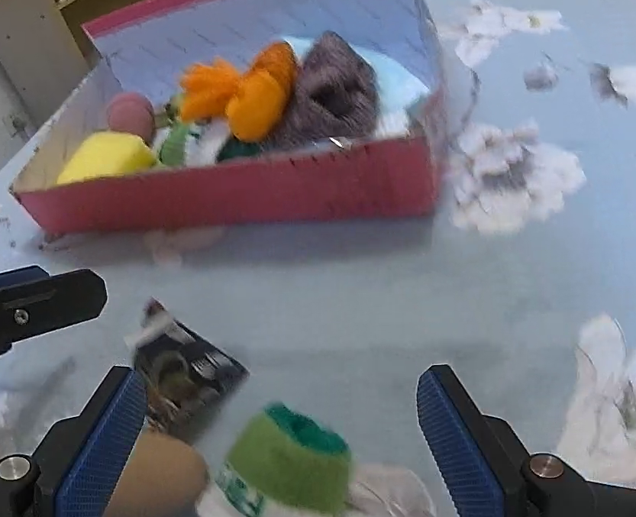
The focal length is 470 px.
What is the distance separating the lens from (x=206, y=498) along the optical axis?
0.505 feet

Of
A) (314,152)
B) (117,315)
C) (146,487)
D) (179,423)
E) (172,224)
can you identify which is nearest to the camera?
(146,487)

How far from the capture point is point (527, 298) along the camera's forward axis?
0.608ft

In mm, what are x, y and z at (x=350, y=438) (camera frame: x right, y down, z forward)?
(13, 70, 172)

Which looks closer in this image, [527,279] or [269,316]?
[527,279]

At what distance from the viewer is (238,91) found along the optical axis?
23.8 centimetres

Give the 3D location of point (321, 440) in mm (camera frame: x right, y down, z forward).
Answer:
(2, 59, 145)

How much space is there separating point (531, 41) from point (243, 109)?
0.757ft

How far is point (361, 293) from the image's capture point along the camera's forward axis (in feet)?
0.70

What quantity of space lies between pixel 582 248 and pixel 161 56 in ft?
1.14

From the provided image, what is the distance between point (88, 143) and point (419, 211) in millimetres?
248

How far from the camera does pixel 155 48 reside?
0.35m

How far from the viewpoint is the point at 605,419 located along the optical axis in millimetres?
145

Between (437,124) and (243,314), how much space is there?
0.13 meters

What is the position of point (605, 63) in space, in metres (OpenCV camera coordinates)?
(0.202, -0.133, 0.262)

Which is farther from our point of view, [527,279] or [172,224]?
[172,224]

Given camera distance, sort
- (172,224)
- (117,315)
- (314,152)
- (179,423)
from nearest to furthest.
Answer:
(179,423)
(314,152)
(117,315)
(172,224)

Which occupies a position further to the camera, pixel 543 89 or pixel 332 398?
pixel 543 89

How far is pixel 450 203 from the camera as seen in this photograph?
0.764 feet

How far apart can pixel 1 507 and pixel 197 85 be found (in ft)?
0.77

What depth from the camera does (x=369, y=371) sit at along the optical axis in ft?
0.62

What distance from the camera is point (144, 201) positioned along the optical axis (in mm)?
254

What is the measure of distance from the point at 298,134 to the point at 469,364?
14.1cm
